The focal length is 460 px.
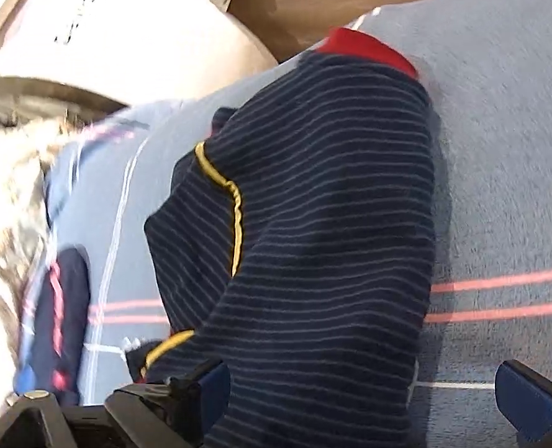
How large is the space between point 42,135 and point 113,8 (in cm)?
28.5

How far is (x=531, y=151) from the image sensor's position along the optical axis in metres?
0.168

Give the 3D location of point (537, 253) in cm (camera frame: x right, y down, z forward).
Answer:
(9.7, 1.0, 15.3)

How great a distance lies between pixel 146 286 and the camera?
387mm

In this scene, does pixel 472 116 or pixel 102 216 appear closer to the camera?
pixel 472 116

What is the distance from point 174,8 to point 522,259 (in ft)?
3.007

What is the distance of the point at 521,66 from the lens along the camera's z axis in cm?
18.4

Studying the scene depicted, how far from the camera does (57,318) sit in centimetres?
54.1

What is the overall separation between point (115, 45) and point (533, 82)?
2.626ft

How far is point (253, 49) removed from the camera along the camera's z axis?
101.2 centimetres

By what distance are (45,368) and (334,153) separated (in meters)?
0.500

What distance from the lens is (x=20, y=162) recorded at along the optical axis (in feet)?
2.344

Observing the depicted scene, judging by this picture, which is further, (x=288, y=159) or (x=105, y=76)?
(x=105, y=76)

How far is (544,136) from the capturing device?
166 mm

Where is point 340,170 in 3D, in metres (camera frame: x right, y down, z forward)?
(0.024, -0.021, 0.174)

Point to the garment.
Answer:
(314,231)

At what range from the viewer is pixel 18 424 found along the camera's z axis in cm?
7.6

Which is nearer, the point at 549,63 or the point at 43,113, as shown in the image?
the point at 549,63
